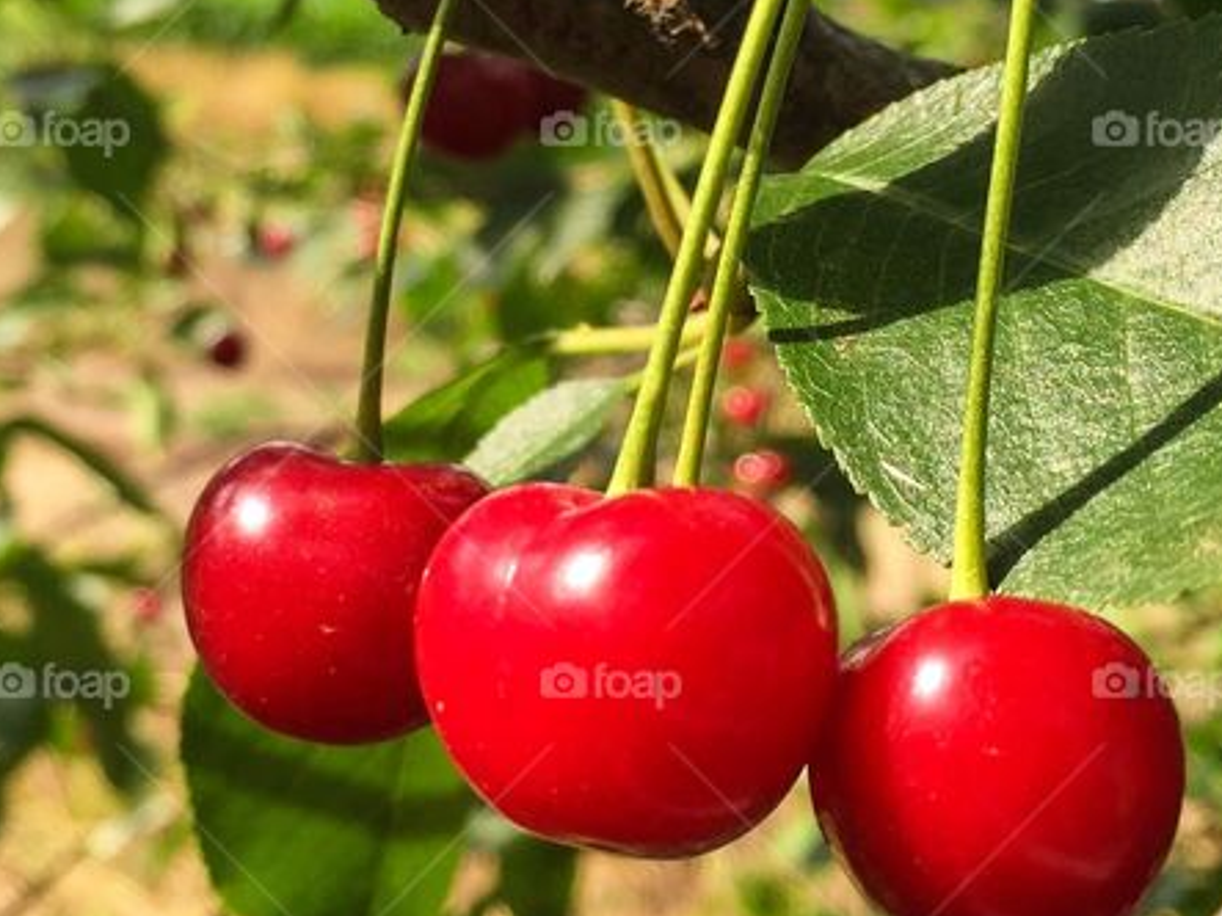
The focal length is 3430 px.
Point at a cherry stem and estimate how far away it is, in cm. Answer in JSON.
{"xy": [1002, 153], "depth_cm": 17.3}
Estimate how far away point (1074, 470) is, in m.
0.18
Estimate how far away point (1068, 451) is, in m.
0.18
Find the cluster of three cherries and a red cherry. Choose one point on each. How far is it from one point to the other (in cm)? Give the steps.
Cluster of three cherries: pixel (696, 685), depth ≈ 17.4 cm
Red cherry: pixel (627, 663), depth ≈ 17.3 cm
Gap across the image ≈ 0.4 cm
Depth gap = 17.4 − 17.3 = 0.1 cm
Straight-line distance = √(gap across the image² + depth gap²) = √(0.4² + 0.1²) = 0.4 cm
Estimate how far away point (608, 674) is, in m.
0.17
